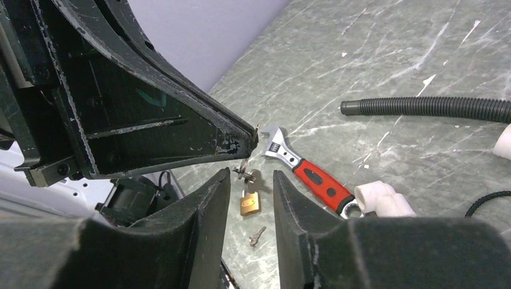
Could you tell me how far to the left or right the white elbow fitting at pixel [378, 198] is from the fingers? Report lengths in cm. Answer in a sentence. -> The off-center distance of the white elbow fitting at pixel [378, 198] from the gripper centerline is 14.5cm right.
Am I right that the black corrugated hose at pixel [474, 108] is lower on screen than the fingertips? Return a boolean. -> False.
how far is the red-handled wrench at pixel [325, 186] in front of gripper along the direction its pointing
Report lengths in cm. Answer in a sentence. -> The along-axis distance from the fingertips to the red-handled wrench at pixel [325, 186] works out to 11.2cm.
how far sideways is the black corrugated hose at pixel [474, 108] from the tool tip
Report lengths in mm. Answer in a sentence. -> The off-center distance of the black corrugated hose at pixel [474, 108] from the gripper centerline is 266mm right.
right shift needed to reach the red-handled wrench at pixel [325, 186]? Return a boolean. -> True
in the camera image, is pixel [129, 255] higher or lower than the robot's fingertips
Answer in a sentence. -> Pixel [129, 255] is lower in the camera image.
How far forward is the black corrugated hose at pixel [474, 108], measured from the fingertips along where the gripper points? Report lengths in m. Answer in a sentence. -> The axial distance from the jaws to the black corrugated hose at pixel [474, 108] is 0.154m.
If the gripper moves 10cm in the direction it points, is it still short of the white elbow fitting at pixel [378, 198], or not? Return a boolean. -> False
